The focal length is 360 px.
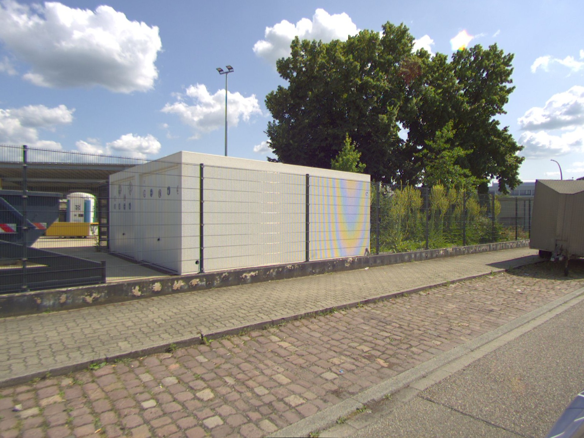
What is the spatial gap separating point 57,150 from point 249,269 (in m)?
3.56

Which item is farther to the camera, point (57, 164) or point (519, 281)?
point (57, 164)

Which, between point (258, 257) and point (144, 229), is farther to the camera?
point (144, 229)

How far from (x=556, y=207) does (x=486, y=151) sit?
13370 mm

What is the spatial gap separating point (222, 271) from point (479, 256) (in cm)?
880

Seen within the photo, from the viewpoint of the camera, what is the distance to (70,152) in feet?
16.9

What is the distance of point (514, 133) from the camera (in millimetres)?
21212

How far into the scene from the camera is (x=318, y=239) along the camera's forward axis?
9.63 m

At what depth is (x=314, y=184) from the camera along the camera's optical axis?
956cm

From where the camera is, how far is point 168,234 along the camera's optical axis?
320 inches

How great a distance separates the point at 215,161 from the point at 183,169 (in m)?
0.76

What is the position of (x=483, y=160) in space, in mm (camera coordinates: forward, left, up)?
(21741, -11587, 3405)

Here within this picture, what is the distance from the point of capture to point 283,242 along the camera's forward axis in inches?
351

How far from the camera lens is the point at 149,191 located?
29.9ft

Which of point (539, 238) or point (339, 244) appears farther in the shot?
point (539, 238)

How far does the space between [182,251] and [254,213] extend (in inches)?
73.7

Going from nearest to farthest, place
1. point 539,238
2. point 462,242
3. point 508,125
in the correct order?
point 539,238 < point 462,242 < point 508,125

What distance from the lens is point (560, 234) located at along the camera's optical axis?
404 inches

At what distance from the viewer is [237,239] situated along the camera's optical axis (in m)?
8.09

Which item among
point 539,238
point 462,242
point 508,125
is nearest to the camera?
point 539,238

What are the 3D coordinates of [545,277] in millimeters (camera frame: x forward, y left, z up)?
(9280, -6558, -1462)

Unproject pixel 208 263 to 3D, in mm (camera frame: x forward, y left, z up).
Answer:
(7646, 1756, -898)

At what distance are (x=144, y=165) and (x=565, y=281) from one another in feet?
35.6
